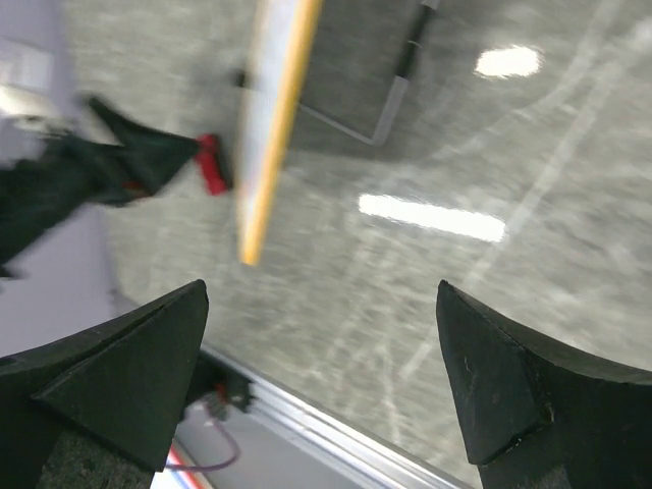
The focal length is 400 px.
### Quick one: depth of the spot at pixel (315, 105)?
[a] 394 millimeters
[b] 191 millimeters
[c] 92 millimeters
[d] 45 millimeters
a

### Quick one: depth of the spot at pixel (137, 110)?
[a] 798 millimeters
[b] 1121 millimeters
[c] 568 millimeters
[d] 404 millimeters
c

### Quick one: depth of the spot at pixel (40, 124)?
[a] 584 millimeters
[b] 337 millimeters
b

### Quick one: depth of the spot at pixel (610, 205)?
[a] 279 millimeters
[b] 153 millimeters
a

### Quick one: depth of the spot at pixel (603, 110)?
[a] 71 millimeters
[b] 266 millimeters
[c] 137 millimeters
b

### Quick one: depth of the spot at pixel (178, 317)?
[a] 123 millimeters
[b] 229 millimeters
a

